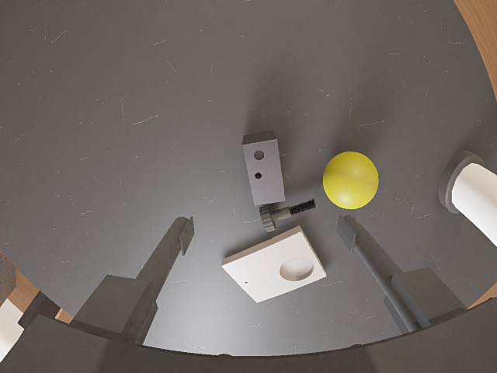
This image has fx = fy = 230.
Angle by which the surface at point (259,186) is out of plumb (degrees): 90
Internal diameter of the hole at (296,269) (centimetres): 5
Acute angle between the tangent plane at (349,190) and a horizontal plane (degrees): 25
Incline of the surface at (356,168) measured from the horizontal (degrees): 48
